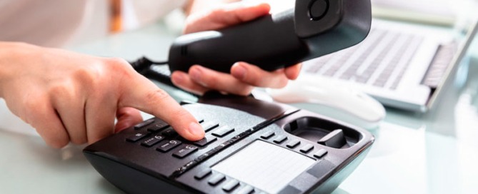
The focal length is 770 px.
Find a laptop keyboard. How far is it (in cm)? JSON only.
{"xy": [370, 60], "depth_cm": 117.2}
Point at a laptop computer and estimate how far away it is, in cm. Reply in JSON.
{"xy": [396, 64], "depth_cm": 115.1}
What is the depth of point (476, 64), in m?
1.272
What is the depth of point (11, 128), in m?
0.956
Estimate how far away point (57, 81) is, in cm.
87.1
